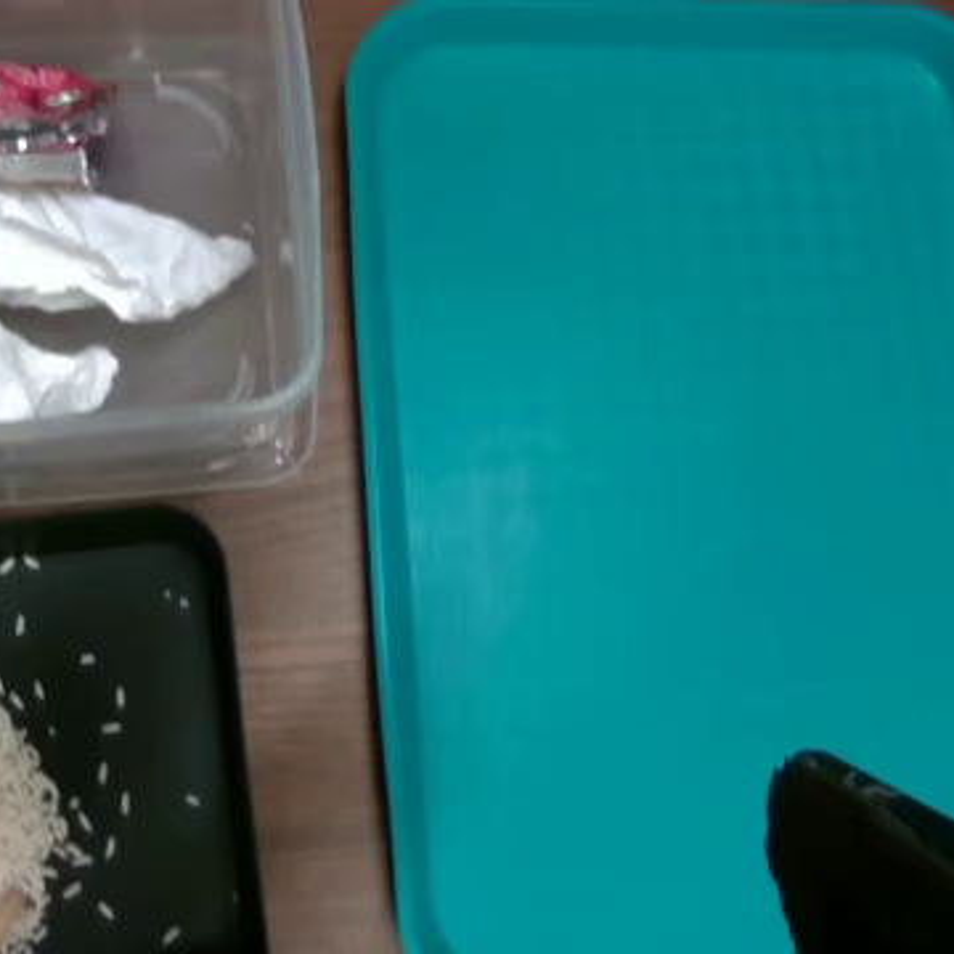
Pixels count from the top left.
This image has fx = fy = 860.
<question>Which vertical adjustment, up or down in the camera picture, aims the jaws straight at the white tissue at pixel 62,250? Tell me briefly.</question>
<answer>Should be up.</answer>
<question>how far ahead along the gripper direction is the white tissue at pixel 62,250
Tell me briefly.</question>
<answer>Approximately 23.3 cm.</answer>
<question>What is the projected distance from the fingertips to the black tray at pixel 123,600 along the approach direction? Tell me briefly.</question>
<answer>Something like 19.9 cm.</answer>
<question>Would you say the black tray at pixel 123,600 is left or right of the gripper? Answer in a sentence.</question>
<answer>The answer is left.</answer>
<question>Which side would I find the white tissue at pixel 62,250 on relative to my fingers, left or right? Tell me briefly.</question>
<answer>Left, no doubt.</answer>
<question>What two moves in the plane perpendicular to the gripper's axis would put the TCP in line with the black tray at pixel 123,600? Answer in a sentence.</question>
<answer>Shift 8.9 cm left and 11.1 cm down.</answer>
